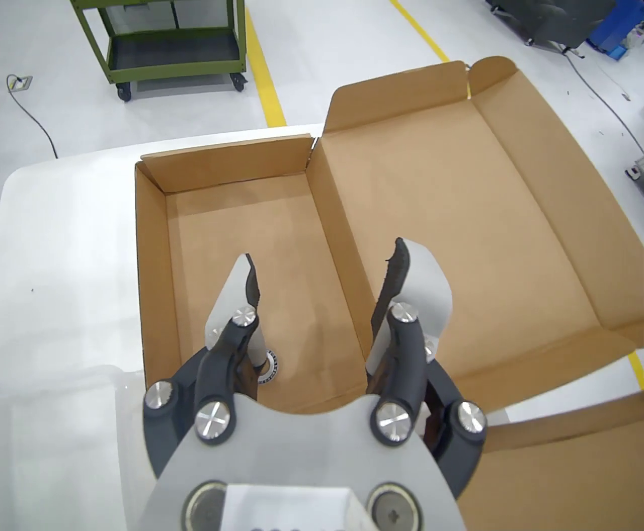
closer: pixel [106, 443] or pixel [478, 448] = Pixel [478, 448]
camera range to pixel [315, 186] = 329 millimetres
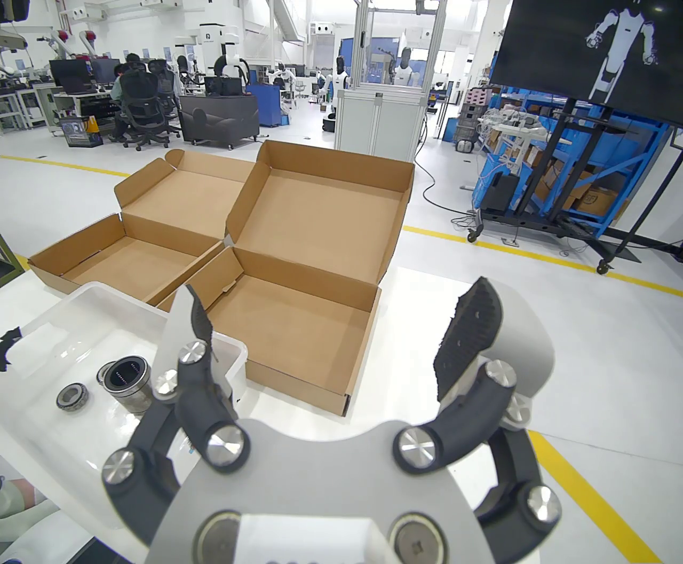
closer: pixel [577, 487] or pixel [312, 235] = Pixel [312, 235]
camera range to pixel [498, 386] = 71 millimetres
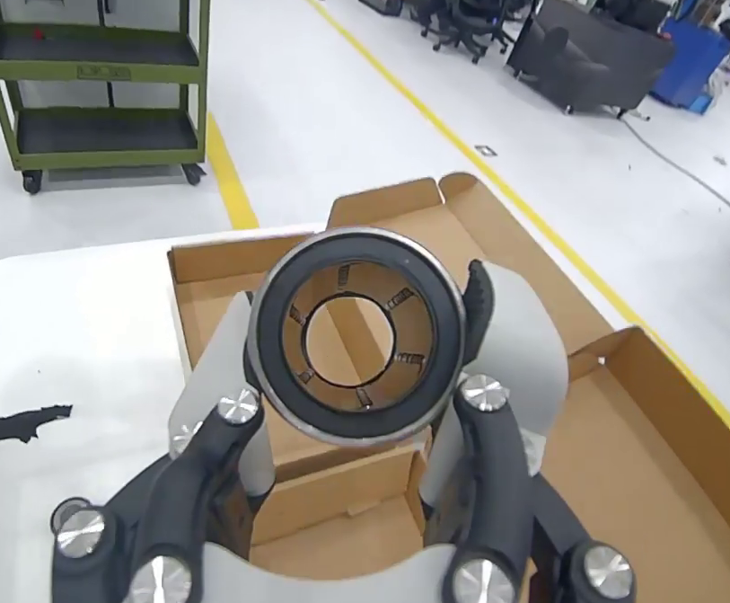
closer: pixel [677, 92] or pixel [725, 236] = Pixel [725, 236]
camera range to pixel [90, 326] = 521 millimetres
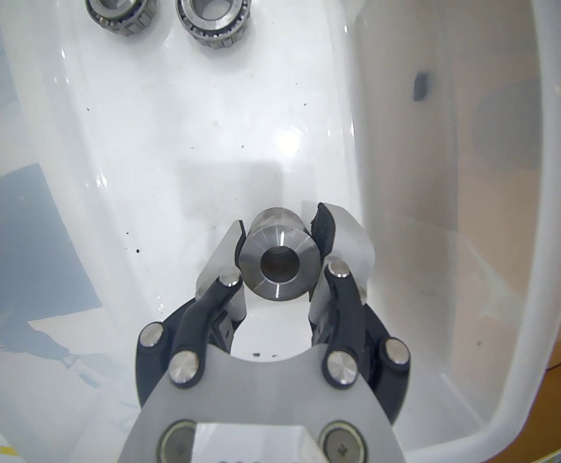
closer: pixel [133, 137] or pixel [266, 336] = Pixel [133, 137]
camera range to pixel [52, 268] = 153 millimetres
